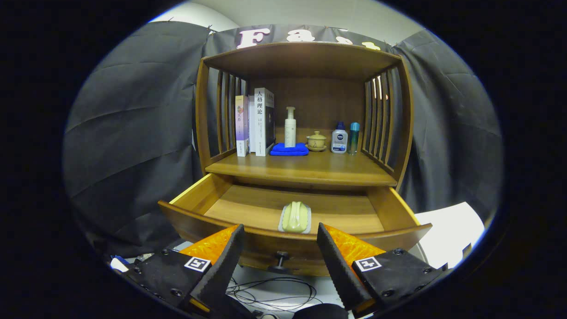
What's the distance to the shelf at column 304, row 168 from the camera position?
A) 404 mm B) 802 mm
=> A
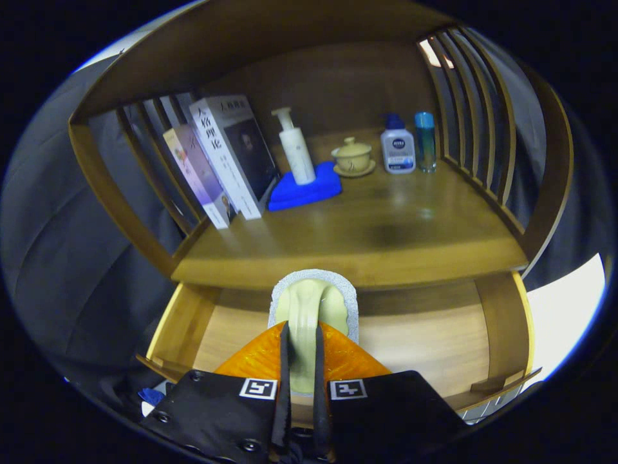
What's the distance to the drawer floor at column 430, row 345 from the camera position?
A) 92 mm B) 142 mm C) 218 mm
=> C
